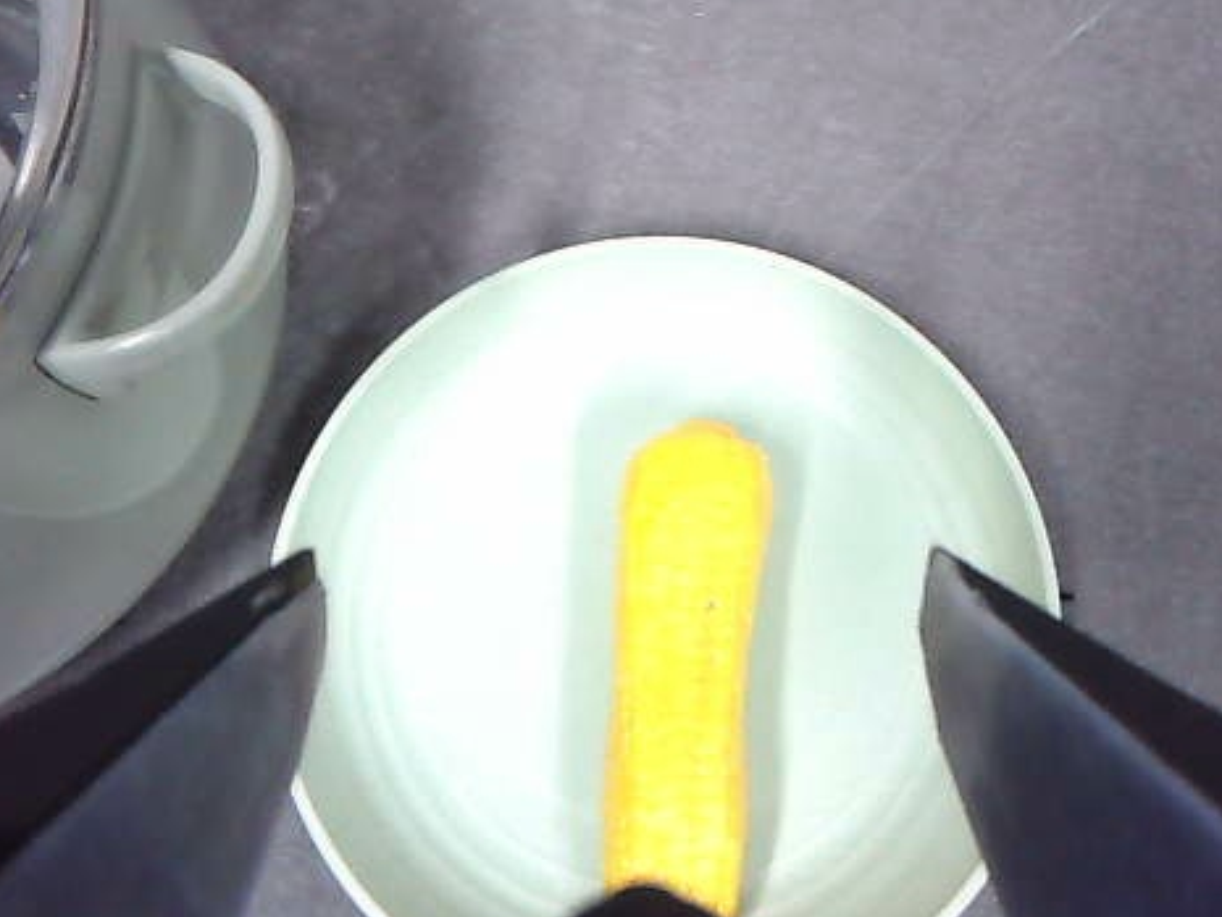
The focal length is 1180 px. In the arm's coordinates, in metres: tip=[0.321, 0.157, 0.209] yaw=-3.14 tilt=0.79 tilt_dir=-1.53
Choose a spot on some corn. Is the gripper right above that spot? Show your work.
Corn: pixel (684, 645)
Where the gripper would land: (638, 736)
Error right in the picture ≈ 0.011 m
Error up in the picture ≈ 0.021 m
Picture right, in the arm's axes = (cos(yaw), sin(yaw)) = (cos(-3.14), sin(-3.14)) = (-1.000, -0.002)
Picture up, in the arm's axes = (-sin(yaw), cos(yaw)) = (0.002, -1.000)
Move = error right * picture right + error up * picture up = 0.011 * (-1.000, -0.002) + 0.021 * (0.002, -1.000) = (-0.011, -0.021) m
New position = tip + move = (0.321, 0.157) + (-0.011, -0.021) = (0.310, 0.136) m
Distance to move = sqrt((-0.011)^2 + (-0.021)^2) = 0.024 m
Lined up (within 0.02 m)? 0.024 >= 0.02, so no
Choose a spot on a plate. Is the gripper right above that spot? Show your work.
Plate: pixel (450, 568)
Where the gripper would land: (638, 736)
Error right in the picture ≈ -0.053 m
Error up in the picture ≈ 0.047 m
Picture right, in the arm's axes = (cos(yaw), sin(yaw)) = (cos(-3.14), sin(-3.14)) = (-1.000, -0.002)
Picture up, in the arm's axes = (-sin(yaw), cos(yaw)) = (0.002, -1.000)
Move = error right * picture right + error up * picture up = -0.053 * (-1.000, -0.002) + 0.047 * (0.002, -1.000) = (0.053, -0.047) m
New position = tip + move = (0.321, 0.157) + (0.053, -0.047) = (0.374, 0.110) m
Distance to move = sqrt(0.053^2 + (-0.047)^2) = 0.071 m
Lined up (within 0.02 m)? 0.071 >= 0.02, so no
